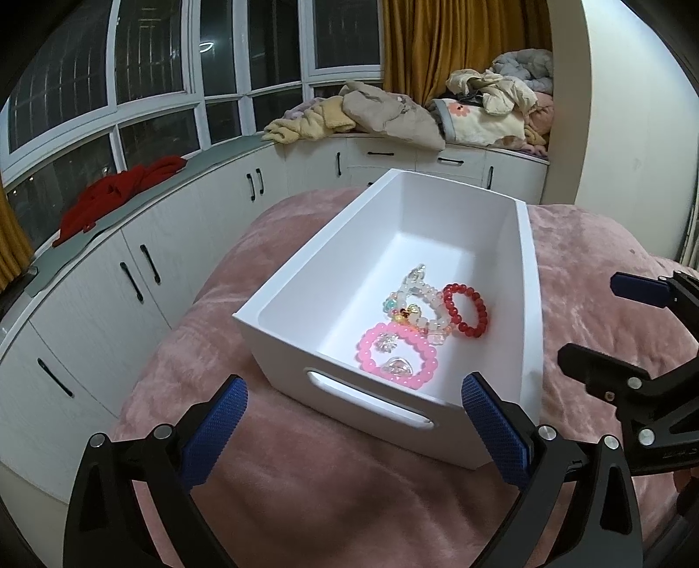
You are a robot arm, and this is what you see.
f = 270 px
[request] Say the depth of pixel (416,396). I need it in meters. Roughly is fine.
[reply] Estimated at 0.12m.
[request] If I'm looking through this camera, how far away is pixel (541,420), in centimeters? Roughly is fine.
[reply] Roughly 17cm.
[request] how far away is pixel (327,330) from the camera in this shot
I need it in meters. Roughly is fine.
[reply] Roughly 0.26m.
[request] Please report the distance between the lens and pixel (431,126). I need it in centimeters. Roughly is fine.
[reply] Pixel (431,126) sits about 104cm away.
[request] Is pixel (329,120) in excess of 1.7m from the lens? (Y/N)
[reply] N
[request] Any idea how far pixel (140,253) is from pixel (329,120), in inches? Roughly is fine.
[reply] Roughly 41in in a straight line.
